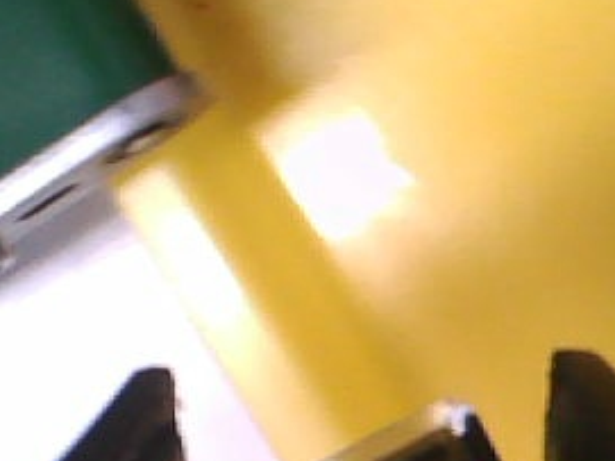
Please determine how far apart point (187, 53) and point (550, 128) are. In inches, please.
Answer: 3.0 inches
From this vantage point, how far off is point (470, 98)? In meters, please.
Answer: 0.224 meters
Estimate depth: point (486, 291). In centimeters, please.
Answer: 22.6 centimeters
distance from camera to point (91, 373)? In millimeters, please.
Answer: 235 millimeters
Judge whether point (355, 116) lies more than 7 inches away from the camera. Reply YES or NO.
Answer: YES
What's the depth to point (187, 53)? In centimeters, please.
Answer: 22.8 centimeters
